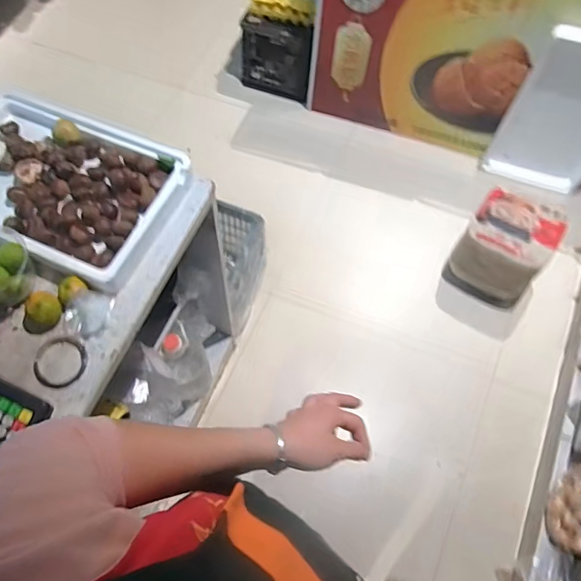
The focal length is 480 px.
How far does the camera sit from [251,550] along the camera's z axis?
0.276 m

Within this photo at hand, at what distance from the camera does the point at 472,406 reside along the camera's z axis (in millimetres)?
1566

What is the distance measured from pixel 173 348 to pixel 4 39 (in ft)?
6.141

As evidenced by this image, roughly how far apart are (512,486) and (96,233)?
4.405ft

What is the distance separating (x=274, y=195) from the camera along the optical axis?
198.6 centimetres

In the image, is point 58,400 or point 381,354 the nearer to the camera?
point 58,400

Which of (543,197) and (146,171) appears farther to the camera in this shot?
(543,197)

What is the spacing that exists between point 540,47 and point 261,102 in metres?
0.963

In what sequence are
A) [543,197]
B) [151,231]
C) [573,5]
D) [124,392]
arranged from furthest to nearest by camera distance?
[543,197], [573,5], [124,392], [151,231]

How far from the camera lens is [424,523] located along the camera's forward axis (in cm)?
136.8

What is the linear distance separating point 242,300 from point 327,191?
24.60 inches

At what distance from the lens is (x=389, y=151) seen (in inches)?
81.19

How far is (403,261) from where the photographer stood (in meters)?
1.816

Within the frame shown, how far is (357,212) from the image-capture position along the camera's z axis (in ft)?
6.186

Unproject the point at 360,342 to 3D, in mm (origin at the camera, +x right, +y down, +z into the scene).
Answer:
(236, 186, 1666)

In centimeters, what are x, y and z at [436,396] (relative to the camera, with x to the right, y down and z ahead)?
(47.6, 35.6, 159.3)

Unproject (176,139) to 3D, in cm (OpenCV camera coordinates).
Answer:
(-49.1, -62.8, 208.8)

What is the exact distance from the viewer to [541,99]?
1908mm

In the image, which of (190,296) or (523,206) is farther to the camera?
(523,206)

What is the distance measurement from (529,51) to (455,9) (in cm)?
26.6

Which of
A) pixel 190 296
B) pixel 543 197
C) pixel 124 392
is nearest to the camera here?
pixel 124 392

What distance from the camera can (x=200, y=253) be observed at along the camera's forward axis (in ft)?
3.855

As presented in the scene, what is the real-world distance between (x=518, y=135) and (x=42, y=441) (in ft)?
6.916
